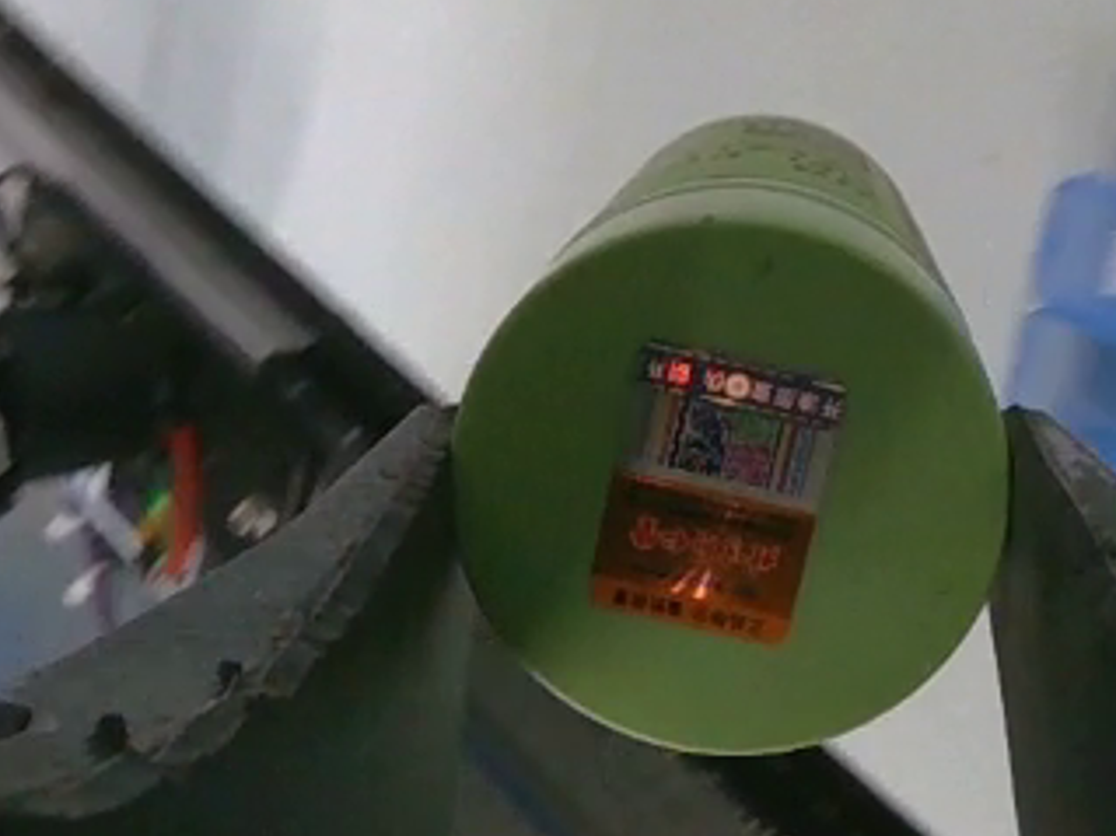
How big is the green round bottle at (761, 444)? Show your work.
True size ≈ 5.0 cm
Endpoints: (535, 671), (936, 270)
Size in the image = √((936 − 535)² + (671 − 270)²) = 567 px
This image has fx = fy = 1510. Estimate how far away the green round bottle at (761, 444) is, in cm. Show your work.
Distance = focal length × true size / size in the image = 1510 × 5.0 / 567 = 13.3 cm
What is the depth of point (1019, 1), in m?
0.338
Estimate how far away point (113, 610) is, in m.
0.609
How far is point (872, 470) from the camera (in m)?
0.127
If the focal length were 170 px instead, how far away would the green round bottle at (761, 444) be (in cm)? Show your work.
Distance = focal length × true size / size in the image = 170 × 5.0 / 567 = 1.5 cm
